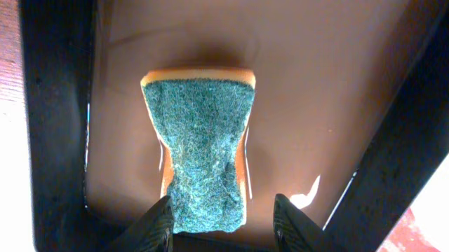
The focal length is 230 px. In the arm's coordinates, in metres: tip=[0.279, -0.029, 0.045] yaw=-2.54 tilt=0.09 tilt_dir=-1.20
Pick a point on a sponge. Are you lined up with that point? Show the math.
Sponge: at (198, 99)
Spot straight below the gripper: (222, 170)
Offset right in the image ≈ -0.011 m
Offset up in the image ≈ 0.039 m
Image right, in the arm's axes = (cos(yaw), sin(yaw)) = (cos(-2.54), sin(-2.54)) = (-0.824, -0.566)
Image up, in the arm's axes = (-sin(yaw), cos(yaw)) = (0.566, -0.824)
Move = offset right × image right + offset up × image up = -0.011 × (-0.824, -0.566) + 0.039 × (0.566, -0.824) = (0.031, -0.026) m
New position = tip + move = (0.279, -0.029) + (0.031, -0.026) = (0.310, -0.055) m
Distance to move = √(0.031² + (-0.026)²) = 0.040 m
Lined up (within 0.02 m)? 0.040 ≥ 0.02, so no
